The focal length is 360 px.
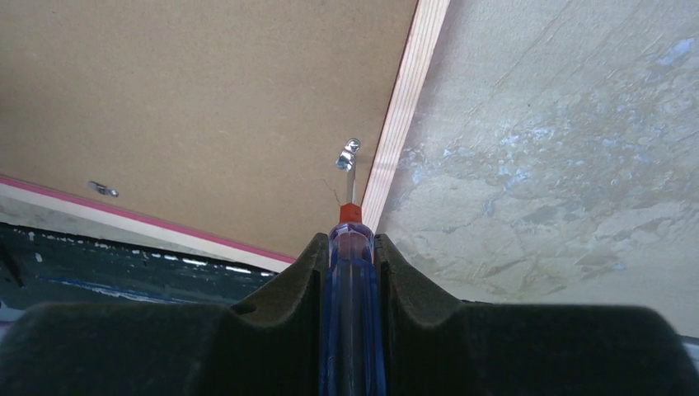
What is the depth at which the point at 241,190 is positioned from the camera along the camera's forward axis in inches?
10.33

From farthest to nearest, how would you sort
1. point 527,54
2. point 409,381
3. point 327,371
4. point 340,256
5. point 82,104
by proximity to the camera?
point 82,104 > point 527,54 > point 340,256 > point 327,371 > point 409,381

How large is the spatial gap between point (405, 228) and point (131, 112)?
8.17 inches

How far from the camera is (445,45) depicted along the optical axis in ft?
0.642

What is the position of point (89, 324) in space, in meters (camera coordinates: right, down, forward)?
(-0.025, 0.011, 0.034)

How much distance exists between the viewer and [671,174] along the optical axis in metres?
0.216

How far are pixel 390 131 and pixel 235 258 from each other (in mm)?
172

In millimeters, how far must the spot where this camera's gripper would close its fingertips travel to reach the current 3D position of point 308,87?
107

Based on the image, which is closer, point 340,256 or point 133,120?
point 340,256

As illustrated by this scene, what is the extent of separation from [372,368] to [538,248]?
21.2cm

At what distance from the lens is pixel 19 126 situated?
263mm

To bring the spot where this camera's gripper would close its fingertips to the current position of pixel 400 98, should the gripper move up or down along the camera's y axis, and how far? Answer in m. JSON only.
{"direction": "up", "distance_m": 0.076}

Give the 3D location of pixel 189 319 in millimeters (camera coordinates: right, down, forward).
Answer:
(-16, 11, 34)

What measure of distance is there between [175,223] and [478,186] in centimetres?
23.9

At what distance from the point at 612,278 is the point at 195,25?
0.332 metres

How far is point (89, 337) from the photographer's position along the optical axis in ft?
0.108

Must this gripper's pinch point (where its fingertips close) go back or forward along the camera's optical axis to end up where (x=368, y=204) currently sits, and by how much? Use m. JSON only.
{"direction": "forward", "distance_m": 0.101}

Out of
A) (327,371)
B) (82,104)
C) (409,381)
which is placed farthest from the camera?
(82,104)

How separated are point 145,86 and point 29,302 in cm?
35.4

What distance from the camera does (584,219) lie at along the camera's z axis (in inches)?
9.56

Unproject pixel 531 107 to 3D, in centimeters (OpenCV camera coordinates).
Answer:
(10.2, -5.6, 20.8)

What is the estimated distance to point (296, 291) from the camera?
0.087m

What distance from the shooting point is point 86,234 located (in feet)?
1.103

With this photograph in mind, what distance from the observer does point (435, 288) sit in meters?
0.089

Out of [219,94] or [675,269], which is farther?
[675,269]

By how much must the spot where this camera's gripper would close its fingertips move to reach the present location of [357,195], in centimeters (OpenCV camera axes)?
(0.2, -2.1, 9.9)

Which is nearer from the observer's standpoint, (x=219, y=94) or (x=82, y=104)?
(x=219, y=94)
